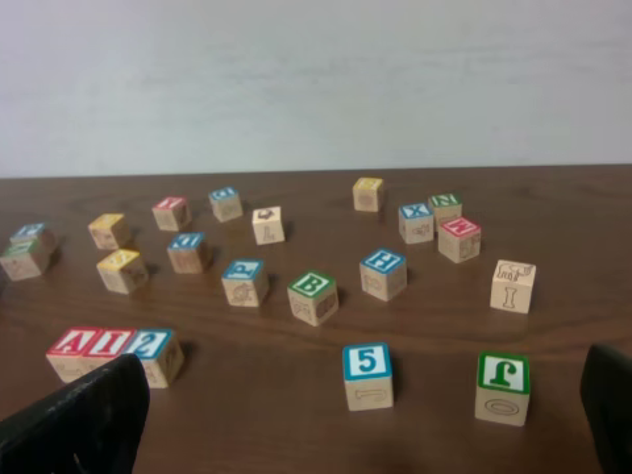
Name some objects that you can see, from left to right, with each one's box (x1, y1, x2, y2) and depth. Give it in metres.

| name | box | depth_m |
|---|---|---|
| wooden alphabet block | [46, 328, 103, 383] | 0.307 |
| wooden alphabet block | [88, 213, 133, 250] | 0.479 |
| wooden alphabet block | [97, 249, 149, 294] | 0.406 |
| wooden alphabet block | [124, 329, 184, 388] | 0.304 |
| wooden alphabet block | [153, 196, 192, 232] | 0.504 |
| wooden alphabet block | [167, 233, 212, 274] | 0.422 |
| wooden alphabet block | [209, 187, 244, 223] | 0.517 |
| wooden alphabet block | [221, 259, 269, 307] | 0.369 |
| wooden alphabet block | [253, 207, 284, 245] | 0.457 |
| wooden alphabet block | [288, 271, 338, 327] | 0.340 |
| wooden alphabet block | [342, 342, 394, 411] | 0.274 |
| wooden alphabet block | [353, 178, 384, 212] | 0.505 |
| wooden alphabet block | [359, 249, 407, 302] | 0.361 |
| wooden alphabet block | [399, 203, 434, 244] | 0.435 |
| wooden alphabet block | [429, 194, 462, 232] | 0.448 |
| wooden alphabet block | [438, 217, 482, 263] | 0.396 |
| wooden alphabet block | [475, 352, 531, 427] | 0.251 |
| wooden alphabet block | [490, 261, 536, 313] | 0.336 |

